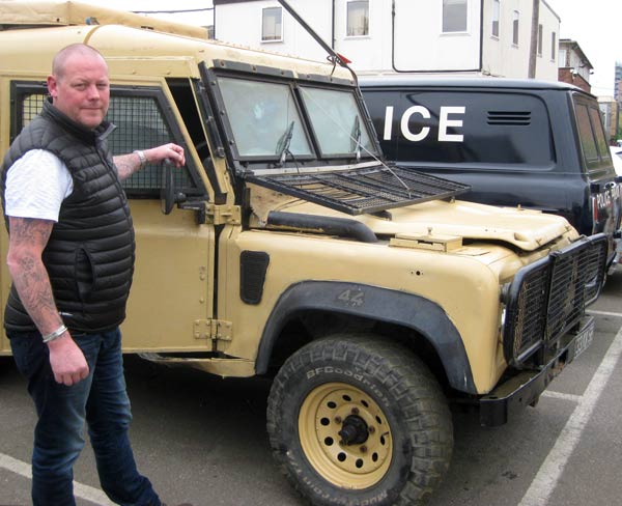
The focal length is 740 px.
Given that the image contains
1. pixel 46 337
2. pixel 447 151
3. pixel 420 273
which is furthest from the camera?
pixel 447 151

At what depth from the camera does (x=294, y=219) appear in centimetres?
362

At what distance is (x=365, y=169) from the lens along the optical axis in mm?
4621

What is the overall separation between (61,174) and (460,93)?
16.0ft

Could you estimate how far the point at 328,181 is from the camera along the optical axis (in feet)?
13.2

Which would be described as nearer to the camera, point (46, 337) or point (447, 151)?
point (46, 337)

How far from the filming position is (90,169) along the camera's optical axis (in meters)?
2.67

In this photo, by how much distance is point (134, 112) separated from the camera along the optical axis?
12.4 feet

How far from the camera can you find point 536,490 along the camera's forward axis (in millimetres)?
3721

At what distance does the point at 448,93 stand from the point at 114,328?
474 centimetres

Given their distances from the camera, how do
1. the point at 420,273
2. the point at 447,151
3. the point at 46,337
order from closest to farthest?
the point at 46,337, the point at 420,273, the point at 447,151

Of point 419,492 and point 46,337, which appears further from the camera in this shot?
point 419,492

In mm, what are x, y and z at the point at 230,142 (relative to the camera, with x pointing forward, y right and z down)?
(3752, -410, -563)

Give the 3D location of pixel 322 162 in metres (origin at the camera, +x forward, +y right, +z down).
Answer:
(4.35, 0.07, -0.54)

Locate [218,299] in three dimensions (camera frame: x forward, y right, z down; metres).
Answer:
(3.74, -0.47, 0.23)

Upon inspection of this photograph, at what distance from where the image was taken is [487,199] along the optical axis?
6461 mm

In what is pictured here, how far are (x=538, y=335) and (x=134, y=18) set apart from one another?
299 cm

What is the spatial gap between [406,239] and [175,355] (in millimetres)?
1440

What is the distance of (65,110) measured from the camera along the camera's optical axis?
8.58 ft

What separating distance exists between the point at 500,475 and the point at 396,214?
4.88ft

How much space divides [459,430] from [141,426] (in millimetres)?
1914

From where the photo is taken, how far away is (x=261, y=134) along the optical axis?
13.1 ft
